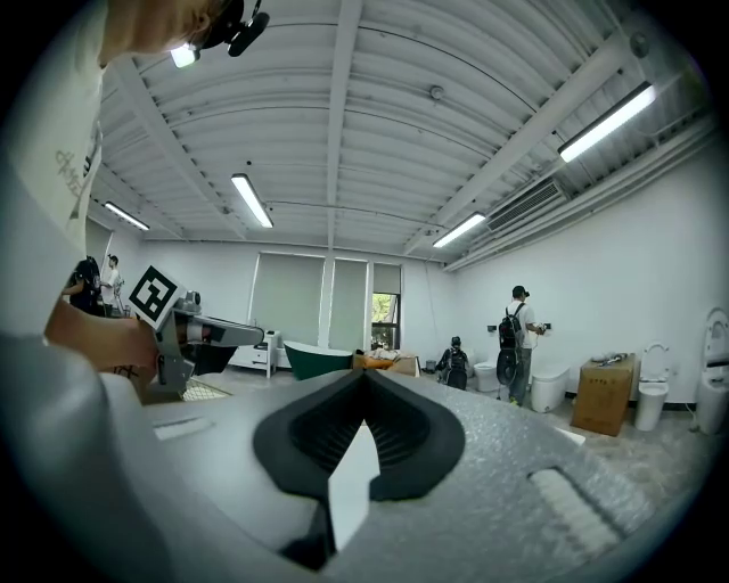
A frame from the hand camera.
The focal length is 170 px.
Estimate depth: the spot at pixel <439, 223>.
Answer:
Close to 2.44 m.
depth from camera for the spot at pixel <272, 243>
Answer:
Roughly 3.33 m.
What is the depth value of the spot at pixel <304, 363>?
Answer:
About 2.61 m.
